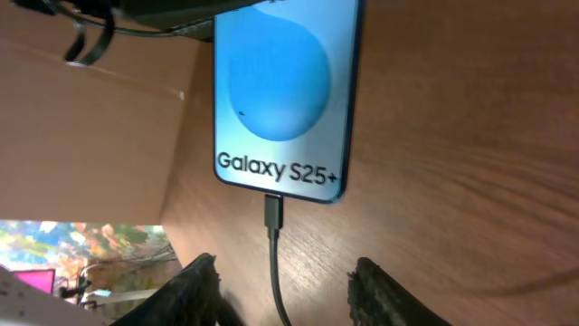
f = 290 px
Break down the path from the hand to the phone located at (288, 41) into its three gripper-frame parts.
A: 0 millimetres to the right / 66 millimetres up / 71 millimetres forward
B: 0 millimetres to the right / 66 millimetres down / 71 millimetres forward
A: 0 millimetres to the right / 66 millimetres up / 71 millimetres forward
